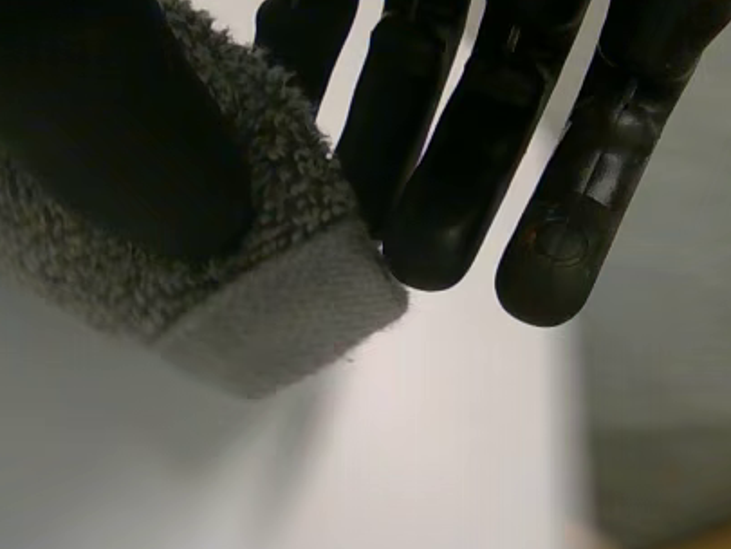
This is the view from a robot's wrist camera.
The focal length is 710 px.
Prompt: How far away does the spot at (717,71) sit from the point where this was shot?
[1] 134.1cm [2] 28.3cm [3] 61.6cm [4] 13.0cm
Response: 3

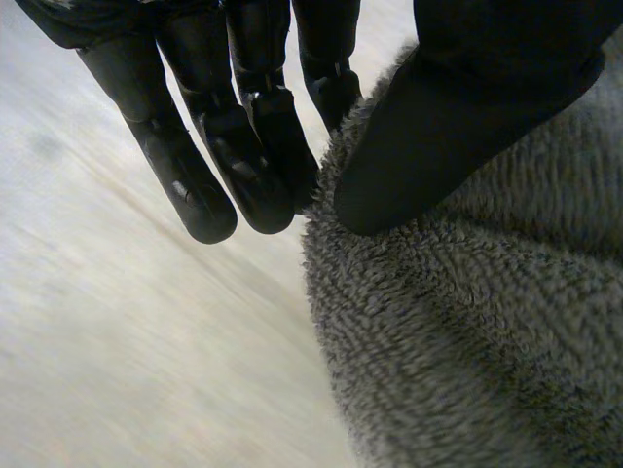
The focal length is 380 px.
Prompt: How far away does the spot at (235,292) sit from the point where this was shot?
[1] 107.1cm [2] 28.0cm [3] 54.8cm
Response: 3

